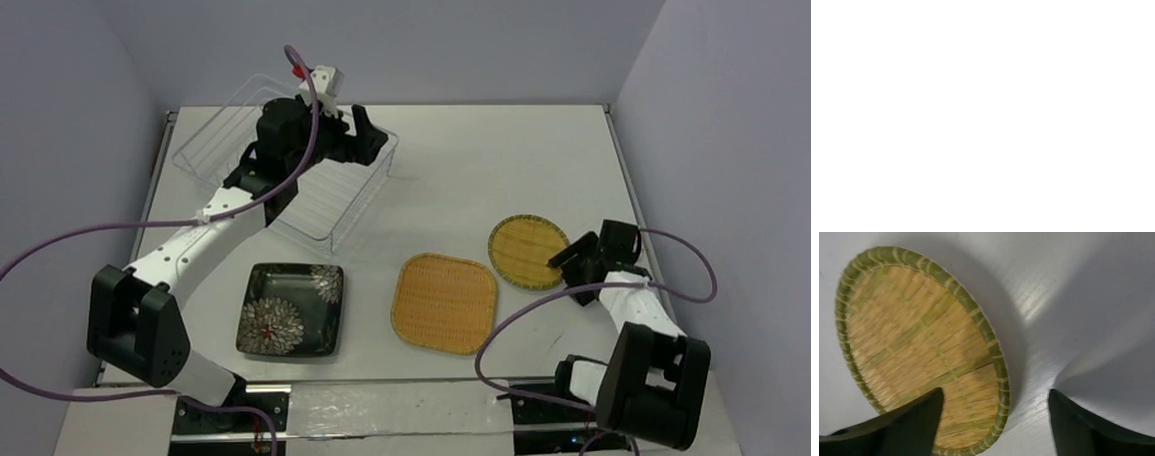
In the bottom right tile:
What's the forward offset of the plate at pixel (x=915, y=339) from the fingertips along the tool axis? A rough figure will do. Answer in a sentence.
Measured along the approach axis, the fingertips are short of the plate at pixel (x=915, y=339) by 4 cm.

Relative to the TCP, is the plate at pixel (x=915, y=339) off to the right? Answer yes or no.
No.

